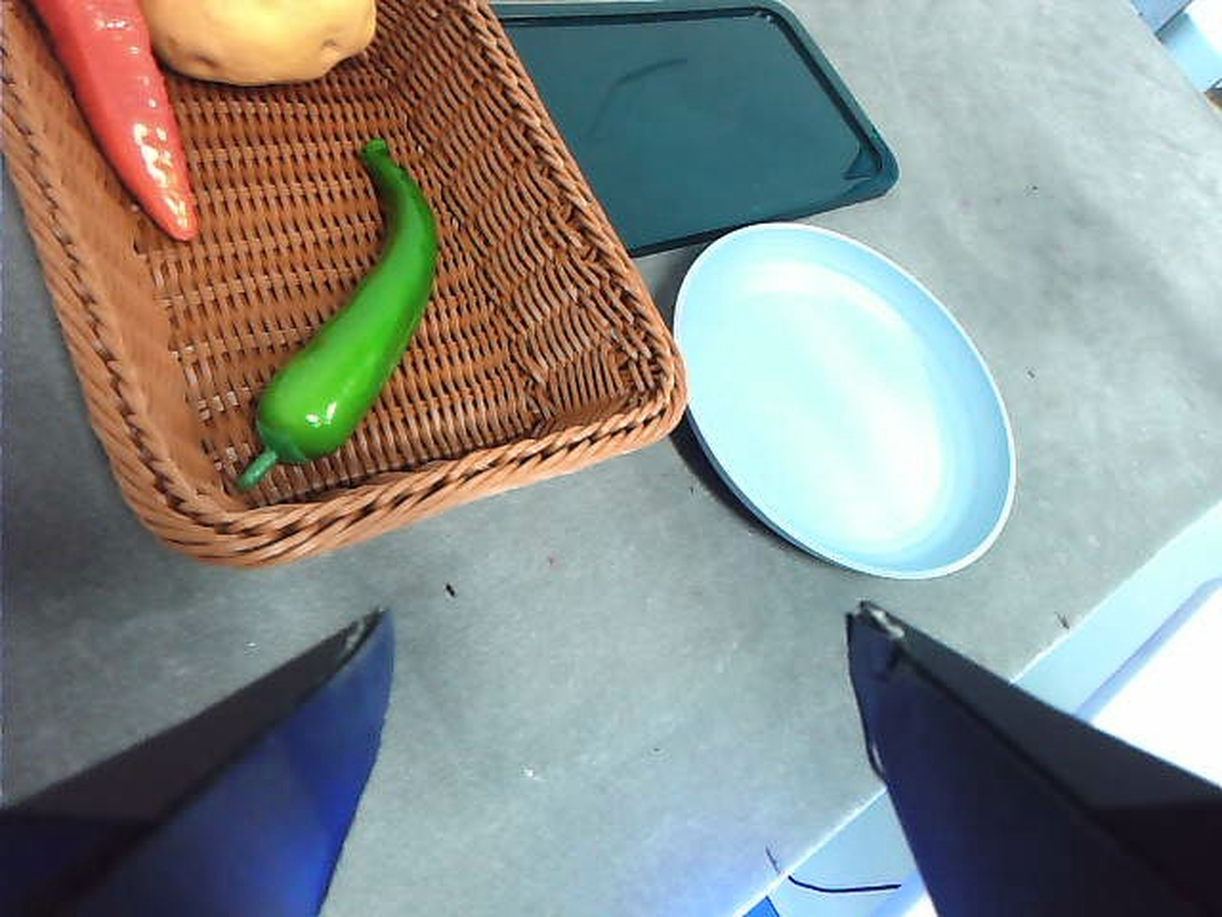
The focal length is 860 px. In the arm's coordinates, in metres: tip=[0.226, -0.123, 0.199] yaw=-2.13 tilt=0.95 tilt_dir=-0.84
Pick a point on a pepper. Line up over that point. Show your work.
Pepper: pixel (354, 335)
Spot straight below the gripper: (414, 822)
Offset right in the picture ≈ -0.049 m
Offset up in the picture ≈ 0.151 m
Picture right, in the arm's axes = (cos(yaw), sin(yaw)) = (cos(-2.13), sin(-2.13)) = (-0.531, -0.848)
Picture up, in the arm's axes = (-sin(yaw), cos(yaw)) = (0.848, -0.531)
Move = offset right * picture right + offset up * picture up = -0.049 * (-0.531, -0.848) + 0.151 * (0.848, -0.531) = (0.154, -0.039) m
New position = tip + move = (0.226, -0.123) + (0.154, -0.039) = (0.380, -0.162) m
Length of the move = sqrt(0.154^2 + (-0.039)^2) = 0.159 m
Lined up before moving (within 0.02 m)? 0.159 >= 0.02, so no
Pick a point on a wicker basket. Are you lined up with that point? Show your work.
Wicker basket: pixel (573, 287)
Spot straight below the gripper: (414, 822)
Offset right in the picture ≈ 0.032 m
Offset up in the picture ≈ 0.200 m
Picture right, in the arm's axes = (cos(yaw), sin(yaw)) = (cos(-2.13), sin(-2.13)) = (-0.531, -0.848)
Picture up, in the arm's axes = (-sin(yaw), cos(yaw)) = (0.848, -0.531)
Move = offset right * picture right + offset up * picture up = 0.032 * (-0.531, -0.848) + 0.200 * (0.848, -0.531) = (0.153, -0.133) m
New position = tip + move = (0.226, -0.123) + (0.153, -0.133) = (0.379, -0.256) m
Length of the move = sqrt(0.153^2 + (-0.133)^2) = 0.203 m
Lined up (within 0.02 m)? 0.203 >= 0.02, so no
